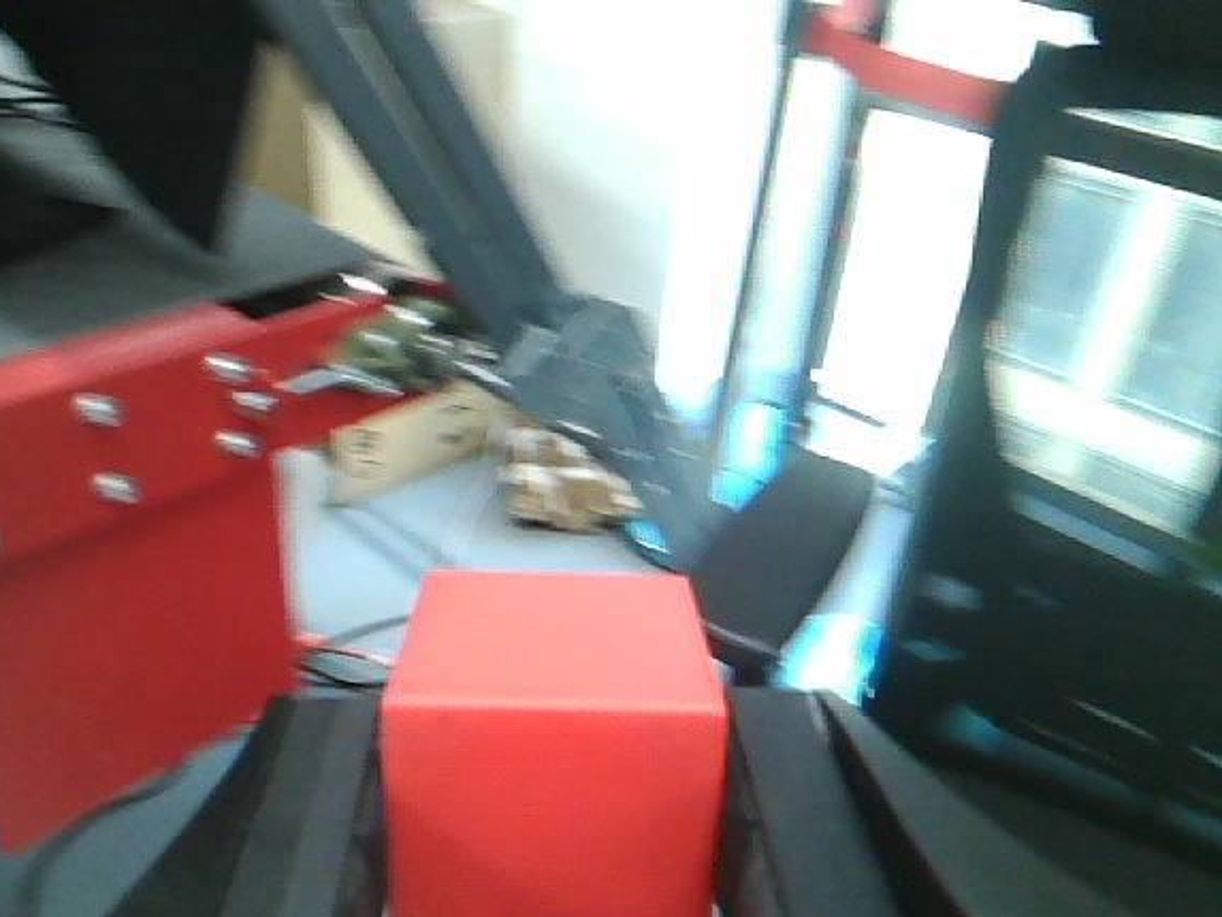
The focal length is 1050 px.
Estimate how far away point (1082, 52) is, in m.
0.699
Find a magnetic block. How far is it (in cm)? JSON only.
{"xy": [555, 715], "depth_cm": 9.7}
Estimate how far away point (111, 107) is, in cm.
62.2
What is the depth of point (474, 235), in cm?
75.1
